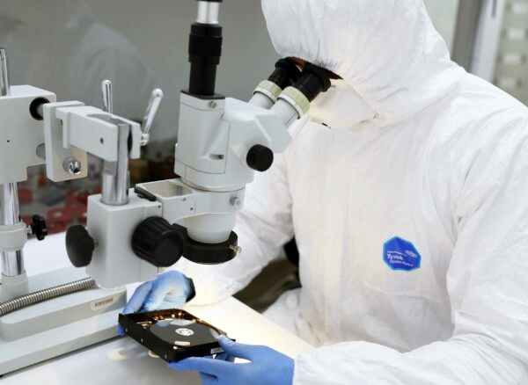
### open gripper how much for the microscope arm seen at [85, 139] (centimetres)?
11.4

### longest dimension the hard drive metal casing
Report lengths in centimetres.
15.1

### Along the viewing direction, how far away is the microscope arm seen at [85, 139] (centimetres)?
98.2

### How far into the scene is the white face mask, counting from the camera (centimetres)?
122.3

